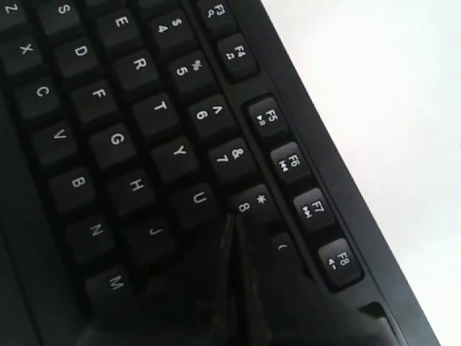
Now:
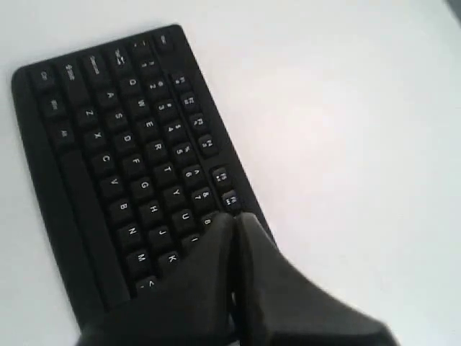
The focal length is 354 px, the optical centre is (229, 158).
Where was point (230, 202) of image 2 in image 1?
[289, 167]
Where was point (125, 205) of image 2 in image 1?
[82, 179]
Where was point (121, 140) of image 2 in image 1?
[69, 56]
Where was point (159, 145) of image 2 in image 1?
[142, 62]
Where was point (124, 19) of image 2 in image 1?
out of view
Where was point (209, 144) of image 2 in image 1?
[240, 53]
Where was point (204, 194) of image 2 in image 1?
[235, 153]
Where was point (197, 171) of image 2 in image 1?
[217, 109]
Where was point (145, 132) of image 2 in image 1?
[113, 37]
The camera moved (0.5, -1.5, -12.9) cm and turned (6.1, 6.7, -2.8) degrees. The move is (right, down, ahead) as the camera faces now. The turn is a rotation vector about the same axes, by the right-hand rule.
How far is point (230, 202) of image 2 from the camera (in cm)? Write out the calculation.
Same point in image 1: (289, 167)
Lens distortion: small
With the camera's turn undone = (289, 167) rotated by (-6.1, -6.7, 2.8) degrees = (246, 207)
Parallax in x = 246 - 230 = 16 px
Pixels from centre = 246 - 229 = 17 px
Depth = (focal length × move right - pixels from centre × move ahead) / parallax = (354 × 0.5 - 17 × (-12.9)) / 16 = (177 - (-219.3)) / 16 = 396.3 / 16 = 24.8 cm
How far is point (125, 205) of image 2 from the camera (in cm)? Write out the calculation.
Same point in image 1: (82, 179)
Lens distortion: small
With the camera's turn undone = (82, 179) rotated by (-6.1, -6.7, 2.8) degrees = (27, 211)
Parallax in x = 27 - 125 = -98 px
Pixels from centre = 27 - 229 = -202 px
Depth = (focal length × move right - pixels from centre × move ahead) / parallax = (354 × 0.5 - (-202) × (-12.9)) / (-98) = (177 - 2605.8) / (-98) = -2428.8 / (-98) = 24.8 cm
